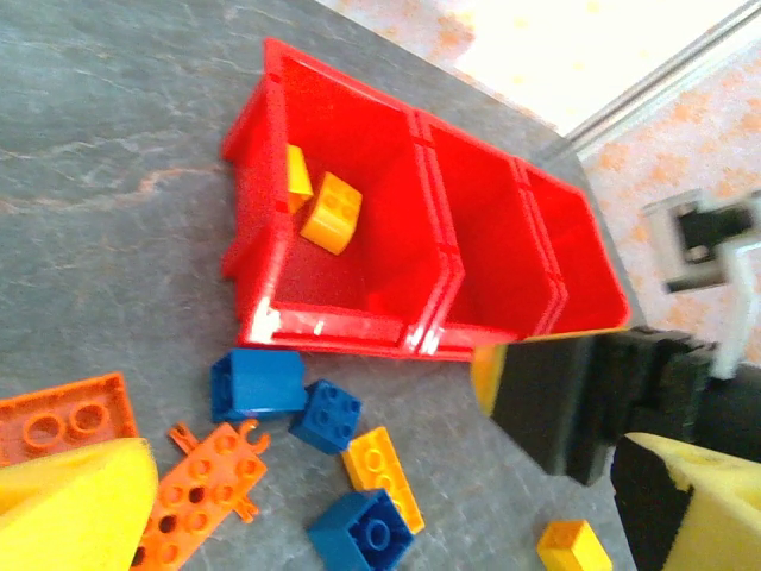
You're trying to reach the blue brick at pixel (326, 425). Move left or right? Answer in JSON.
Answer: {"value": "left"}
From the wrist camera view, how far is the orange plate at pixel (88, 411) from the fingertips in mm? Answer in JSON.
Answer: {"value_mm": 166}
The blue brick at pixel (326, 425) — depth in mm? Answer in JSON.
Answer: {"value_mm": 260}
